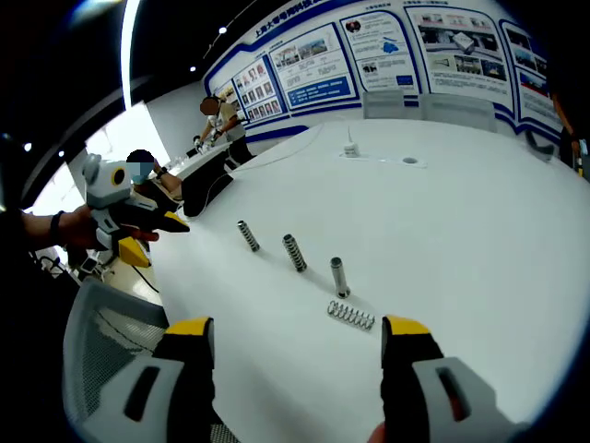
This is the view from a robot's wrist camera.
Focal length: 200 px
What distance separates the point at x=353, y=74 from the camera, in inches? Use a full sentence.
Along the camera's viewing axis, the point at x=353, y=74 is 63.7 in out.
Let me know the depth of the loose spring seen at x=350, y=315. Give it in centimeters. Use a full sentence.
The distance from the camera to the loose spring seen at x=350, y=315 is 18.7 cm.
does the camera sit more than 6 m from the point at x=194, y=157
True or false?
False
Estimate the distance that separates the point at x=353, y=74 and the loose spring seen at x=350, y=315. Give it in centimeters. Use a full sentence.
The real-world distance between the point at x=353, y=74 and the loose spring seen at x=350, y=315 is approximately 239.5 cm.
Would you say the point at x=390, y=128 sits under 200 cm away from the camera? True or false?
True
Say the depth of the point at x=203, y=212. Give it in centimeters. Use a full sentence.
The point at x=203, y=212 is at a depth of 54.2 cm.
